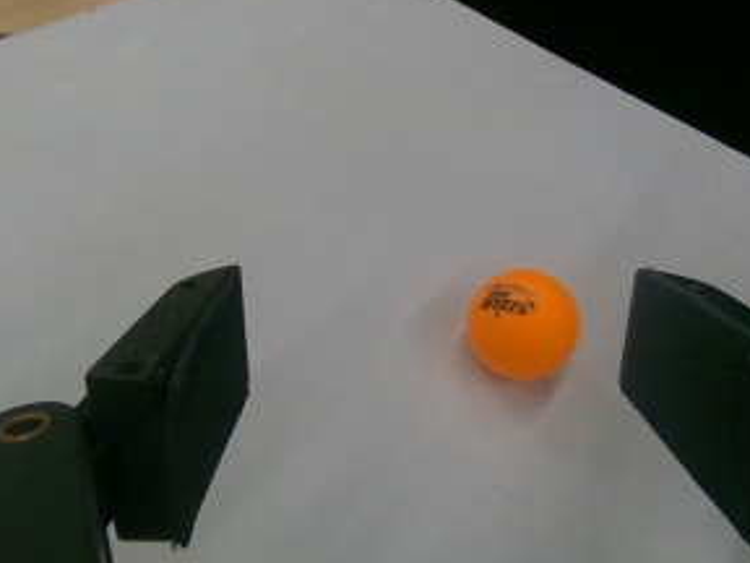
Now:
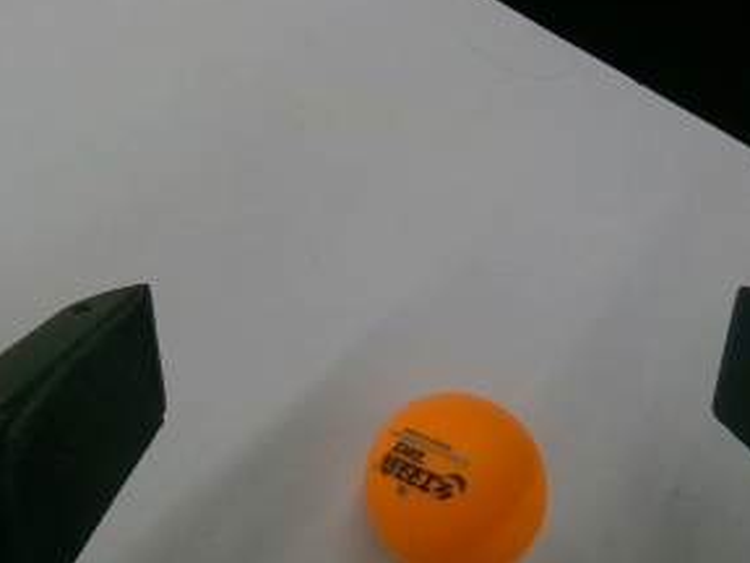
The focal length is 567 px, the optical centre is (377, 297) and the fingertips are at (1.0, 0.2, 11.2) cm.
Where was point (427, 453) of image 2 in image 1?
[511, 292]
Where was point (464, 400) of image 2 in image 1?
[529, 270]
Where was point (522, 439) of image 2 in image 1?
[564, 289]
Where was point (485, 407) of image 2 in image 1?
[542, 274]
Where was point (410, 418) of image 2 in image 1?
[497, 280]
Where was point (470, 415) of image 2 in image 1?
[533, 276]
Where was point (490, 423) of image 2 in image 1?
[546, 281]
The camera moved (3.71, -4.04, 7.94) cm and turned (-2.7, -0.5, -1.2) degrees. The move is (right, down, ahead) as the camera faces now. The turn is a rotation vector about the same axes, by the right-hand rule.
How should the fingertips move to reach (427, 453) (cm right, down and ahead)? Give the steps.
Match in image 1: (511, 292)
Lens distortion: small
With the camera's turn undone = (511, 292) rotated by (2.7, 0.5, 1.2) degrees = (517, 268)
Disparity in y = 268 - 453 = -185 px
Pixels from centre = 268 - 297 = -29 px
Depth = (focal length * move down - pixels from centre * move ahead) / disparity = (567 * (-4.04) - (-29) * 7.94) / (-185) = (-2290.68 - (-230.26)) / (-185) = -2060.42 / (-185) = 11.1 cm
Right of the camera = (x - centre x) * depth / focal length = (427 - 377) * 11.1 / 567 = 1.0 cm
Down from the camera = (y - centre y) * depth / focal length = (453 - 297) * 11.1 / 567 = 3.1 cm
From the fingertips = (right, down, depth) - fingertips = (1.0, 3.1, 11.1) - (1.0, 0.2, 11.2) = (0.0, 2.9, -0.1) cm
If I closed now, would that point be between the fingertips? no
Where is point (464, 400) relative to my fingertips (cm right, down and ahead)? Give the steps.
Match in image 1: (529, 270)
Lens distortion: small
With the camera's turn undone = (529, 270) rotated by (2.7, 0.5, 1.2) degrees = (536, 246)
Disparity in y = 246 - 400 = -154 px
Pixels from centre = 246 - 297 = -51 px
Depth = (focal length * move down - pixels from centre * move ahead) / disparity = (567 * (-4.04) - (-51) * 7.94) / (-154) = (-2290.68 - (-404.94)) / (-154) = -1885.74 / (-154) = 12.2 cm
Right of the camera = (x - centre x) * depth / focal length = (464 - 377) * 12.2 / 567 = 1.9 cm
Down from the camera = (y - centre y) * depth / focal length = (400 - 297) * 12.2 / 567 = 2.2 cm
From the fingertips = (right, down, depth) - fingertips = (1.9, 2.2, 12.2) - (1.0, 0.2, 11.2) = (0.9, 2.0, 1.0) cm
If I closed now, would that point be between the fingertips? no
